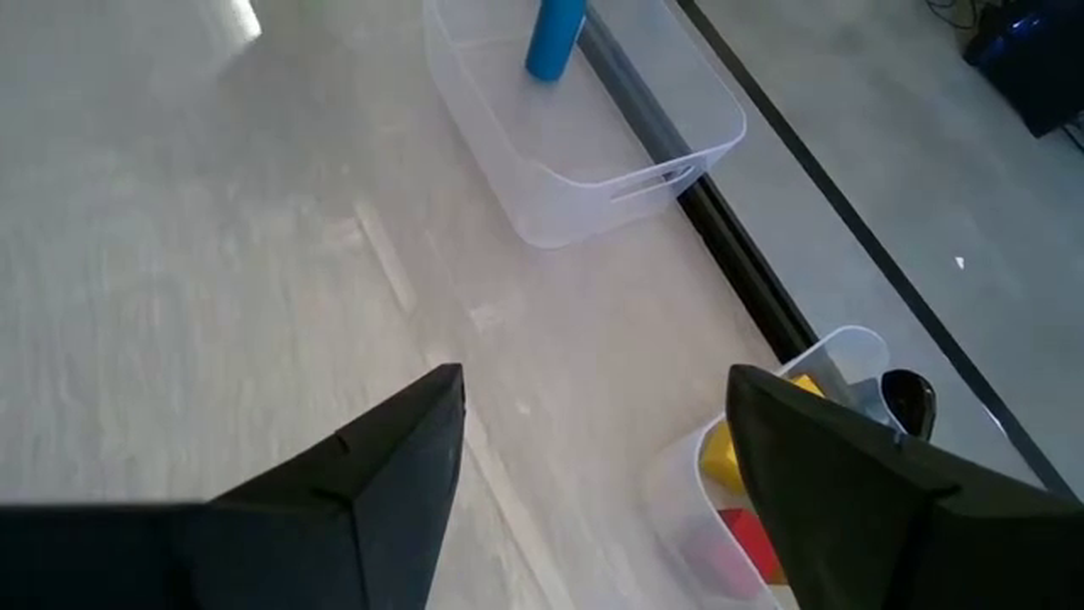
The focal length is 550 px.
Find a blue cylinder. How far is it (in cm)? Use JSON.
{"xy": [554, 38], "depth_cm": 37.7}
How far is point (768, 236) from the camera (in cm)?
154.0
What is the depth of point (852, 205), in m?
1.679
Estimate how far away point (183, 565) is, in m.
0.036
